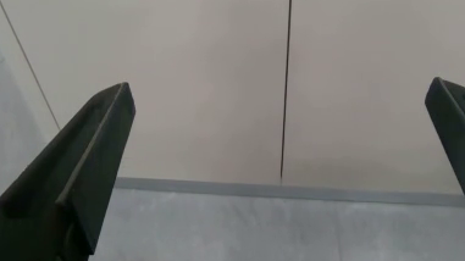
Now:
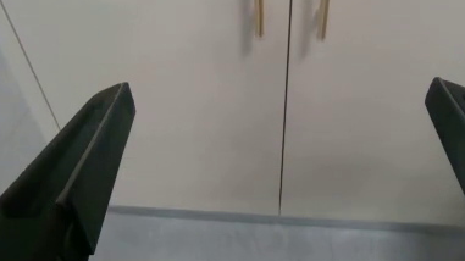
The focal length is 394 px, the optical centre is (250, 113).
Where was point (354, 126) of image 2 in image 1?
[364, 76]
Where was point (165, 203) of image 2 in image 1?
[157, 172]
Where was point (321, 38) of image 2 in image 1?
out of view
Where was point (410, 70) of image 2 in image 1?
[428, 4]
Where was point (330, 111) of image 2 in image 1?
[337, 58]
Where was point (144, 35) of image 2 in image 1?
out of view
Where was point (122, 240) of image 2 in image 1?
[111, 215]
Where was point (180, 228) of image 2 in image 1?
[173, 203]
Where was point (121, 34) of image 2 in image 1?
out of view
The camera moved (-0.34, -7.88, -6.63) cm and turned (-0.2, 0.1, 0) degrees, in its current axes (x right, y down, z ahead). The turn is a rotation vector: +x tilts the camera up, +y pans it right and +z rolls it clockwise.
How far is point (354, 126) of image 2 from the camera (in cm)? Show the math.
In image 1: (364, 76)
Lens distortion: small
With the camera's turn undone = (364, 76) rotated by (0.2, -0.1, 0) degrees = (363, 75)
Shift in y = 75 - 126 = -51 px
Pixels from centre = 75 - 113 = -38 px
Depth = (focal length * move down - pixels from centre * move ahead) / shift = (394 * (-7.88) - (-38) * (-6.63)) / (-51) = (-3104.72 - 251.94) / (-51) = -3356.66 / (-51) = 65.8 cm
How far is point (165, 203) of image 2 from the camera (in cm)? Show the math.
In image 1: (157, 172)
Lens distortion: small
With the camera's turn undone = (157, 172) rotated by (0.2, -0.1, 0) degrees = (156, 171)
Shift in y = 171 - 203 = -32 px
Pixels from centre = 171 - 113 = 58 px
Depth = (focal length * move down - pixels from centre * move ahead) / shift = (394 * (-7.88) - 58 * (-6.63)) / (-32) = (-3104.72 - (-384.54)) / (-32) = -2720.18 / (-32) = 85.0 cm
